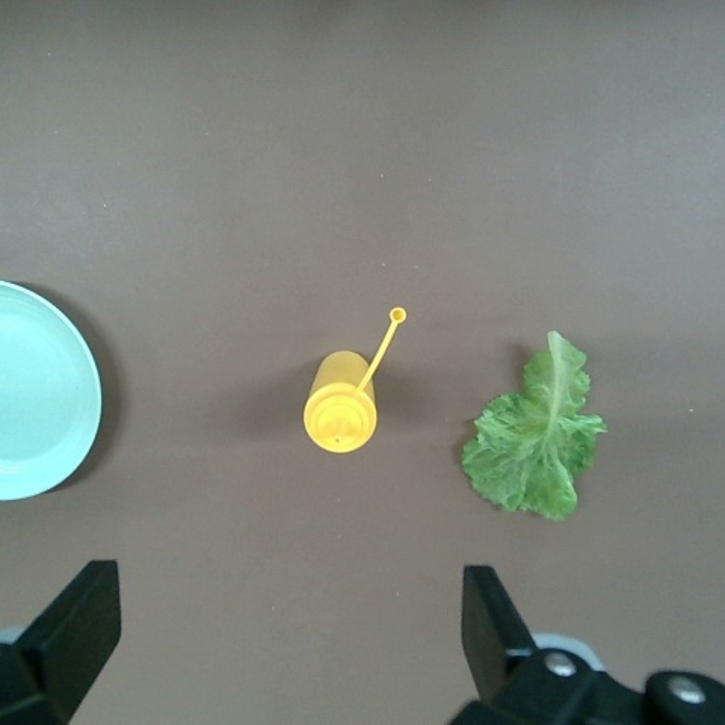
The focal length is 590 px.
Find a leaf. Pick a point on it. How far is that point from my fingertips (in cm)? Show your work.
Where the fingertips would meet: pixel (295, 577), depth ~ 16.4 cm
Leaf: pixel (527, 453), depth ~ 50.9 cm
Forward = object depth - fingertip depth = 50.9 - 16.4 = 34.5 cm
Right of the fingertips ~ 18.0 cm
Down from the fingertips ~ 1.8 cm
Straight-line distance = sqrt(forward**2 + right**2 + down**2) = sqrt(34.5**2 + 18.0**2 + 1.8**2) = 39.0 cm
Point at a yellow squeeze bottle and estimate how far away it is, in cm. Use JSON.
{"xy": [339, 411], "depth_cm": 37.0}
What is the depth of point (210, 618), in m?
0.568
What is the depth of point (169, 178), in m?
0.494
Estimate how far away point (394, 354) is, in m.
0.516
